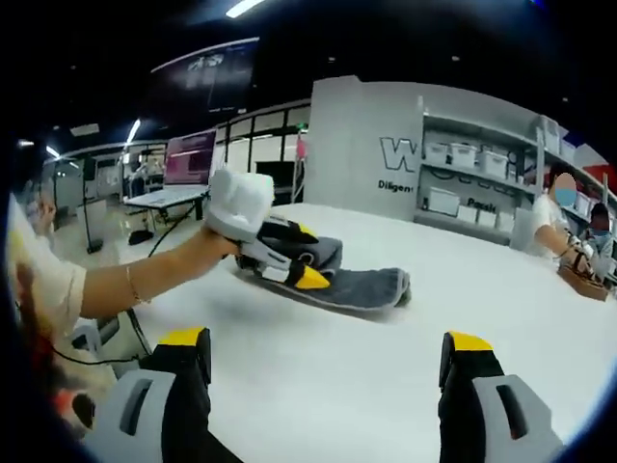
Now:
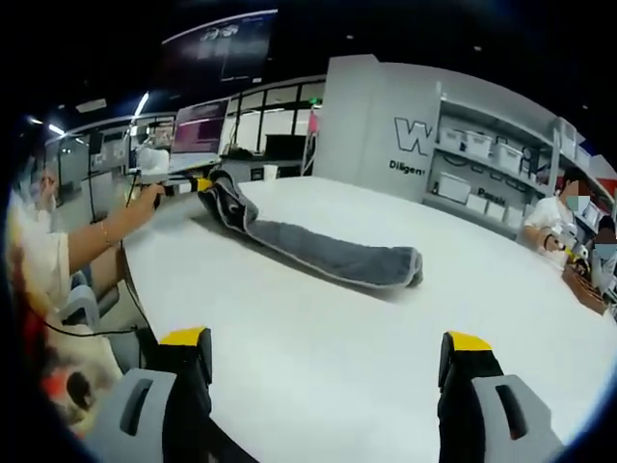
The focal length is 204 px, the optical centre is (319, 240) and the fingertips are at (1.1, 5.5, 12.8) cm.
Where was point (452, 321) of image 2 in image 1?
[449, 326]
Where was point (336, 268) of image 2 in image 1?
[327, 295]
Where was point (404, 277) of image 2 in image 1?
[392, 297]
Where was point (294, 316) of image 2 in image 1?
[288, 342]
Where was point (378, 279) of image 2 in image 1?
[366, 302]
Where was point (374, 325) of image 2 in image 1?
[365, 345]
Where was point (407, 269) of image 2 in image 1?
[394, 290]
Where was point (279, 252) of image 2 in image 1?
[271, 283]
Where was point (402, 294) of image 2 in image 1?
[392, 314]
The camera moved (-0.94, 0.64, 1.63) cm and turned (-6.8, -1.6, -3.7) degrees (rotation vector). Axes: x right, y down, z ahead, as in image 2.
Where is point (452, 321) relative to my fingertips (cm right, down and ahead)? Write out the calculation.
In image 1: (449, 326)
Lens distortion: too large to triangulate
Depth ≈ 23.6 cm
Right of the camera ≈ 19.5 cm
Down from the camera ≈ 12.0 cm
Offset = (right, down, depth) − fingertips = (19.5, 12.0, 23.6) − (1.1, 5.5, 12.8) = (18.4, 6.5, 10.8) cm
Would closing now pinch that exact spot? no
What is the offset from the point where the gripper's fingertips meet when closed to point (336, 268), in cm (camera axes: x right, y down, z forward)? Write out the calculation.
In image 1: (327, 295)
Lens distortion: small
Without the rotation = (327, 295) rotated by (6.8, 1.6, 3.7) degrees = (330, 270)
Shift in x = 330 − 336 = -6 px, too small to triangulate
Depth ≈ 31.4 cm
Right of the camera = (x − centre x) × depth ÷ focal length = (336 − 319) × 31.4 ÷ 204 = 2.6 cm
Down from the camera = (y − centre y) × depth ÷ focal length = (268 − 240) × 31.4 ÷ 204 = 4.3 cm
Offset = (right, down, depth) − fingertips = (2.6, 4.3, 31.4) − (1.1, 5.5, 12.8) = (1.5, -1.2, 18.6) cm
Would closing now pinch that exact spot? no
